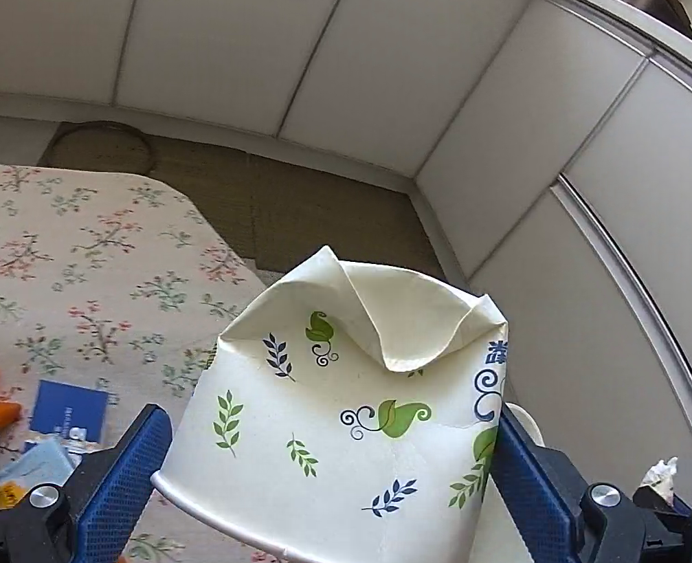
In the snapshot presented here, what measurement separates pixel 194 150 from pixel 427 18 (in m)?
0.626

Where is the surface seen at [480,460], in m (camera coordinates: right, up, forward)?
(0.032, -0.042, 0.091)

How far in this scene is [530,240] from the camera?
0.761 metres

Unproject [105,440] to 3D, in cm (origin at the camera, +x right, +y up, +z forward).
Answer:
(-16.8, -11.0, 24.7)

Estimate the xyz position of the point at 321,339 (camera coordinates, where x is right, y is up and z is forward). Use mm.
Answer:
(-6, -15, 108)

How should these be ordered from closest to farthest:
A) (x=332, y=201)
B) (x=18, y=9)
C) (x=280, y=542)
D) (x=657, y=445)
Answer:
(x=280, y=542)
(x=657, y=445)
(x=18, y=9)
(x=332, y=201)

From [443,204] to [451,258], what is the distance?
0.137 m

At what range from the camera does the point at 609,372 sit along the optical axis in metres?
0.565

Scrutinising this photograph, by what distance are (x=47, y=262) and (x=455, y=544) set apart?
37.2cm

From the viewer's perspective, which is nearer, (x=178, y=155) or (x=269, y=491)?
(x=269, y=491)

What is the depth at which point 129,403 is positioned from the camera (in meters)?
0.274

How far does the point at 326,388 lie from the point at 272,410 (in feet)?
0.047

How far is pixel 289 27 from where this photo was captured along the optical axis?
2.518ft

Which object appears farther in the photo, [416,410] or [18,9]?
[18,9]

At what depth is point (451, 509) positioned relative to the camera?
0.085m

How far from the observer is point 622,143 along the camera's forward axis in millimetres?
584

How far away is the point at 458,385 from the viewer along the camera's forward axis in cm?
10.1

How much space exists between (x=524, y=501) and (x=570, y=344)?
0.664 metres

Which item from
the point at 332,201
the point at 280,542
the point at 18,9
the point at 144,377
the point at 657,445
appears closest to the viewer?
the point at 280,542

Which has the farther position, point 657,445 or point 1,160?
point 1,160

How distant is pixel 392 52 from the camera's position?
2.814 ft

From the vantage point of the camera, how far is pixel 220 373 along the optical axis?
102 mm

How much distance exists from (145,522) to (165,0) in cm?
87.1
